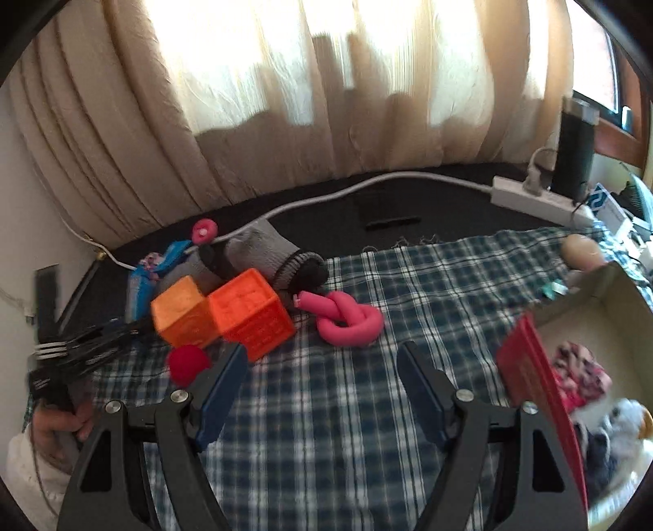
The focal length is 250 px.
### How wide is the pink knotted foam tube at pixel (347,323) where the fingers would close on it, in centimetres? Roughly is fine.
Approximately 4 cm.

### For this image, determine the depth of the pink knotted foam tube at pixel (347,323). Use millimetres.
Approximately 200 mm.

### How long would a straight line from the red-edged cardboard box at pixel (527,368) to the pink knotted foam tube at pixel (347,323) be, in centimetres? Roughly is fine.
Approximately 14 cm.

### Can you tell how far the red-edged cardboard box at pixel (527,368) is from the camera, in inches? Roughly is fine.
Approximately 5 in.

